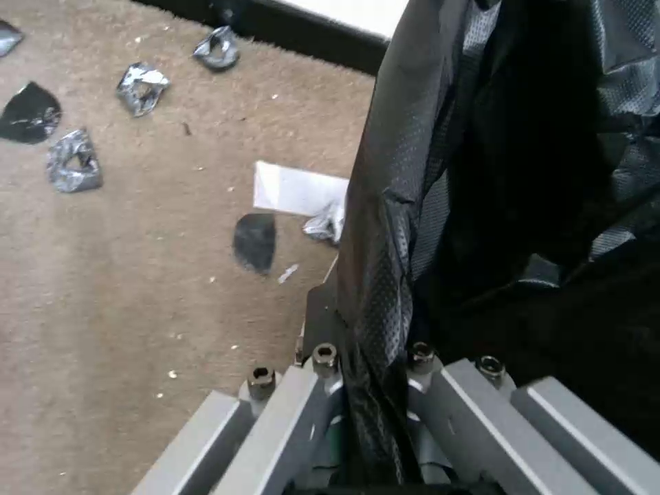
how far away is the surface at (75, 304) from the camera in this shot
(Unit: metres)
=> 0.327 metres, roughly.
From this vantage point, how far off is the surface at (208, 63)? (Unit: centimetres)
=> The camera is 45.5 centimetres from the surface at (208, 63).
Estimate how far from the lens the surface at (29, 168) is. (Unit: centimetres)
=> About 35.2 centimetres from the camera.
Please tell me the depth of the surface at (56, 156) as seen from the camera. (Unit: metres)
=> Depth: 0.363 metres.
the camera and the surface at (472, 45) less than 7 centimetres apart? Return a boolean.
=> false
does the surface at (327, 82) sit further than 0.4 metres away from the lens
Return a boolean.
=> true
